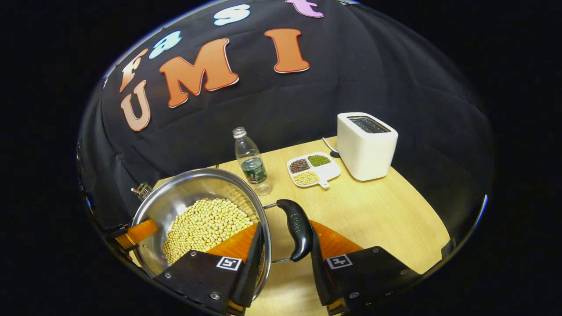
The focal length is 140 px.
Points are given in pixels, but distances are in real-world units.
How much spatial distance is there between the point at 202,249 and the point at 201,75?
632 millimetres

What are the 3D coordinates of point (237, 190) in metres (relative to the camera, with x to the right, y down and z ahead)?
(-0.058, 0.044, 0.179)

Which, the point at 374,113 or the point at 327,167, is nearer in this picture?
the point at 327,167

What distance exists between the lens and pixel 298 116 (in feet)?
1.98

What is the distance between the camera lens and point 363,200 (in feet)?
0.95

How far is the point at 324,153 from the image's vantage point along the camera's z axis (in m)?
0.48

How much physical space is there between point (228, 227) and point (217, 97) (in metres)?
0.54

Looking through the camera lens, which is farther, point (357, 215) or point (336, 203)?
point (336, 203)

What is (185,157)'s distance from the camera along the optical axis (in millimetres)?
603

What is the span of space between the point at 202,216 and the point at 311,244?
6.98 inches

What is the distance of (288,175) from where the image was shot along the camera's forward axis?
0.44 metres

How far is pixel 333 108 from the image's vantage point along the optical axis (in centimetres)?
60.7

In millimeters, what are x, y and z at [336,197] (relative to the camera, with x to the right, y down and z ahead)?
(141, 101, 324)

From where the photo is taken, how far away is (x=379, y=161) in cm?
29.0

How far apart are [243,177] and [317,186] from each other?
0.813 ft

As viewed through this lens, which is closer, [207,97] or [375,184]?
[375,184]

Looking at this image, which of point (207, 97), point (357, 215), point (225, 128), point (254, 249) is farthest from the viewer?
point (225, 128)

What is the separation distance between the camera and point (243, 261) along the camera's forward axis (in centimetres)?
6.8

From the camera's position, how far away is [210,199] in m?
0.21

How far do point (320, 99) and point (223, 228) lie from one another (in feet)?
2.12

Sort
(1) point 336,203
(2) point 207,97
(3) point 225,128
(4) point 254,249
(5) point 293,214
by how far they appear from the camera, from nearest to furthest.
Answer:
(4) point 254,249 < (5) point 293,214 < (1) point 336,203 < (2) point 207,97 < (3) point 225,128

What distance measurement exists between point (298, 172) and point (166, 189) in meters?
0.35

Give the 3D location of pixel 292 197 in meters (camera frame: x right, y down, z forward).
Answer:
(0.032, 0.107, 0.358)
